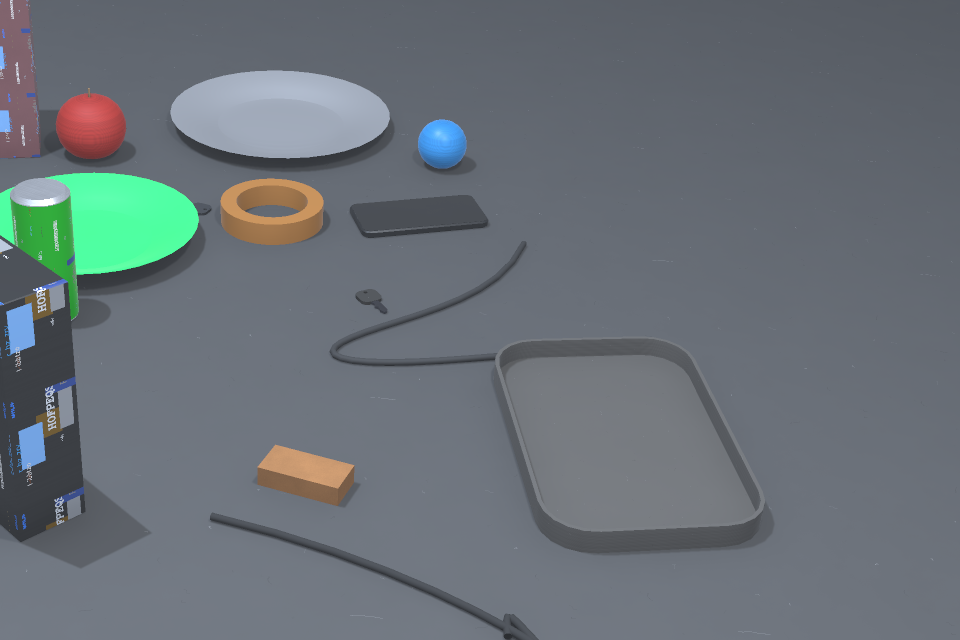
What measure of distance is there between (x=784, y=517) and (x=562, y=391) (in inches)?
9.55

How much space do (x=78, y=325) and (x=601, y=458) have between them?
1.684ft

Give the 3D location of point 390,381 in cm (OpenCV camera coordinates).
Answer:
(-8.2, 5.6, 141.9)

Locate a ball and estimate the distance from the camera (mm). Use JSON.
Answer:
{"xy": [442, 144], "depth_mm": 1778}

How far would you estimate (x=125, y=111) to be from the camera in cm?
189.2

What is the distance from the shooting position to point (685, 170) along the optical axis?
6.098ft

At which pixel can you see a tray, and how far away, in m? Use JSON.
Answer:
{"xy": [624, 446], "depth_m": 1.352}

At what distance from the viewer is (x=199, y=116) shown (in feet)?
6.13

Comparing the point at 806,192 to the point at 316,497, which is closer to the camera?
the point at 316,497

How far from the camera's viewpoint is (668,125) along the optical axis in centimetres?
197.2

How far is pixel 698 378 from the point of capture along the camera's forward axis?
1.43m

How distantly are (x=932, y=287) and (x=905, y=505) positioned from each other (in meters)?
0.41

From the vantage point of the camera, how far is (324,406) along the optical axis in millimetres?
1377

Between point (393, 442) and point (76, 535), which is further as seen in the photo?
point (393, 442)

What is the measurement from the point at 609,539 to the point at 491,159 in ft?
2.39

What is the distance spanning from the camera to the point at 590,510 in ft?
4.17

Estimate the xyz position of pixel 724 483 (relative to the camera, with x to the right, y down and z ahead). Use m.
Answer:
(0.207, 0.138, 1.315)

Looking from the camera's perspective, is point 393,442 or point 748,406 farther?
point 748,406

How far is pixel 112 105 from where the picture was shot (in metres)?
1.75
